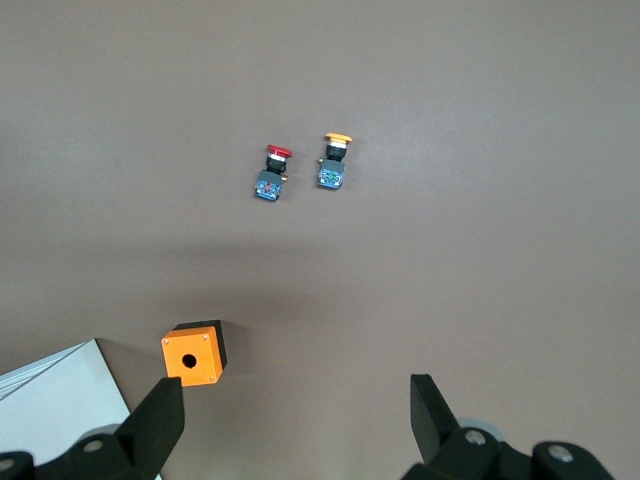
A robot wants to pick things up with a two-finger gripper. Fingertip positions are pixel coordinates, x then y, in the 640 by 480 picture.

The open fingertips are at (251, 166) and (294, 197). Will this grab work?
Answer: Yes

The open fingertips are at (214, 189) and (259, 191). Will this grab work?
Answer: No

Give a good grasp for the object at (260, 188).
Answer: [[257, 167], [291, 179]]

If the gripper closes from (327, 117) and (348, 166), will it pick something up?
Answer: No

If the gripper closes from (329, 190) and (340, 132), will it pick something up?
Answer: Yes

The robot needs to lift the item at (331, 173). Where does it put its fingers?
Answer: [[316, 158], [350, 165]]

